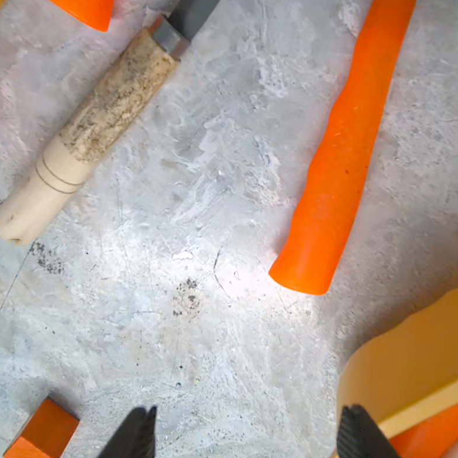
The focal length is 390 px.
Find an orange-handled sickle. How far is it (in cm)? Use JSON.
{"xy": [305, 267], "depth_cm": 19.3}
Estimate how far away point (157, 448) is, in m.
0.283
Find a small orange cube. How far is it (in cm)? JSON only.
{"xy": [39, 445], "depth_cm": 25.5}
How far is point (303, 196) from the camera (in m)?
0.188
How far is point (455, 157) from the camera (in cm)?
18.3
